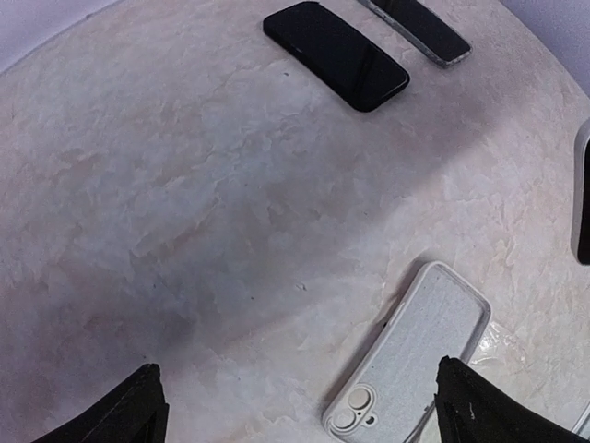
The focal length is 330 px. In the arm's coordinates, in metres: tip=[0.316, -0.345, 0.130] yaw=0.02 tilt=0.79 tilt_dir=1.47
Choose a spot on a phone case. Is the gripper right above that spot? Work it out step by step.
Phone case: pixel (441, 317)
Where the gripper would land: (278, 354)
Error right in the image ≈ 0.125 m
Error up in the image ≈ 0.018 m
Image right, in the arm's axes = (cos(yaw), sin(yaw)) = (cos(0.02), sin(0.02)) = (1.000, 0.020)
Image up, in the arm's axes = (-sin(yaw), cos(yaw)) = (-0.020, 1.000)
Move = error right × image right + error up × image up = 0.125 × (1.000, 0.020) + 0.018 × (-0.020, 1.000) = (0.125, 0.020) m
New position = tip + move = (0.316, -0.345) + (0.125, 0.020) = (0.441, -0.325) m
Length of the move = √(0.125² + 0.020²) = 0.127 m
Lined up (within 0.02 m)? 0.127 ≥ 0.02, so no
